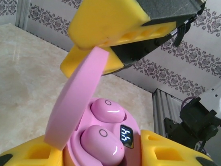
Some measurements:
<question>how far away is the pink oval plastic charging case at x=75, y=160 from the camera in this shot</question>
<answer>~6.5cm</answer>
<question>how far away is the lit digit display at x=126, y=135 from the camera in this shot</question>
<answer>~8.6cm</answer>
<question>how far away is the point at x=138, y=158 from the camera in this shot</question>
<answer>~7.5cm</answer>
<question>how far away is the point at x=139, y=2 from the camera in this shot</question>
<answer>~7.5cm</answer>
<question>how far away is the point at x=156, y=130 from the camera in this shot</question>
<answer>~50.4cm</answer>
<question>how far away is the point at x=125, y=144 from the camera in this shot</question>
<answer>~8.0cm</answer>
